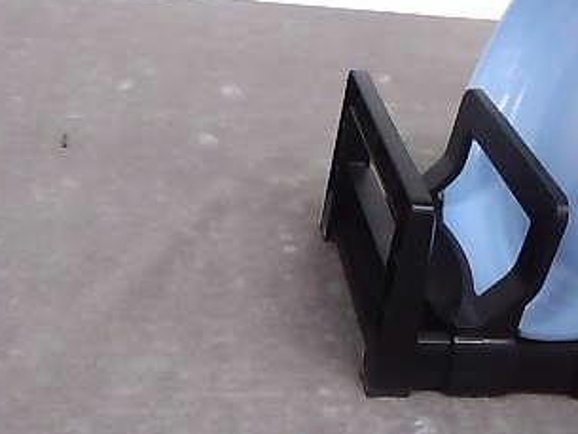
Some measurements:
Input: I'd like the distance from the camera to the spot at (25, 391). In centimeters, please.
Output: 29.2cm
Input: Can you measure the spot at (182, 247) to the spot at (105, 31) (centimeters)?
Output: 28.8cm
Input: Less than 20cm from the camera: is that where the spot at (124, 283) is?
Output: No
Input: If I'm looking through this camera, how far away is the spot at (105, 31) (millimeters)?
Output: 618mm
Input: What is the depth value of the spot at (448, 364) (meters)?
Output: 0.314m
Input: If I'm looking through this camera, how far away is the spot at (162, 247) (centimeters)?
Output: 38.2cm
